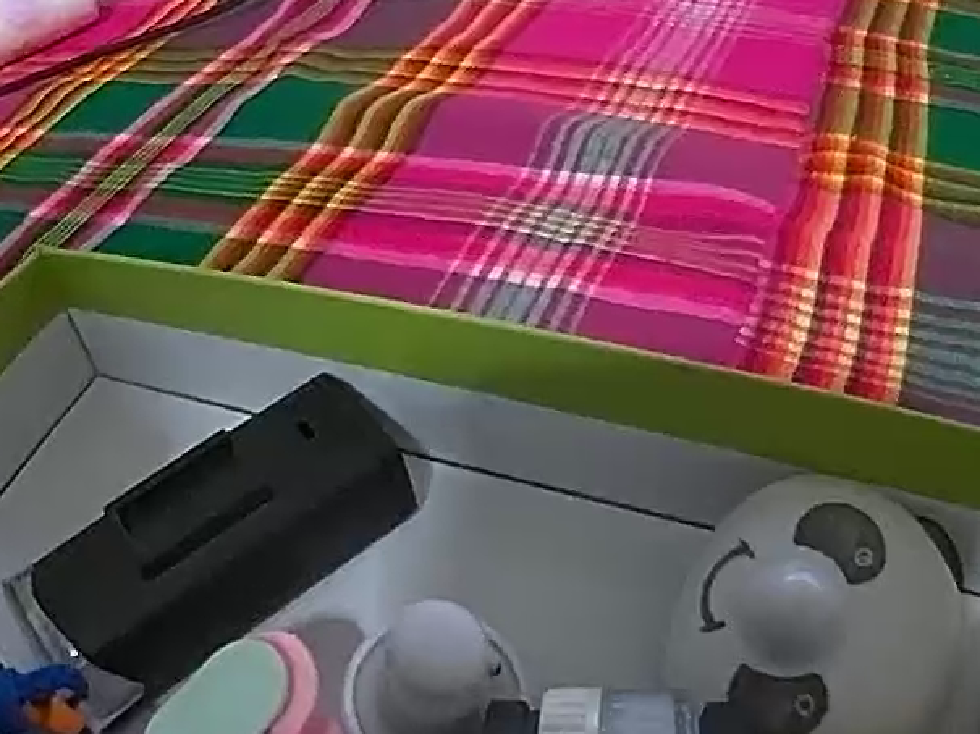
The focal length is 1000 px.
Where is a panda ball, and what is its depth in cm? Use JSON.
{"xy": [822, 607], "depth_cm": 12.5}
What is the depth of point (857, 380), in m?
0.185
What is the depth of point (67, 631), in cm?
12.9
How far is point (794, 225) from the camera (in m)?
0.216
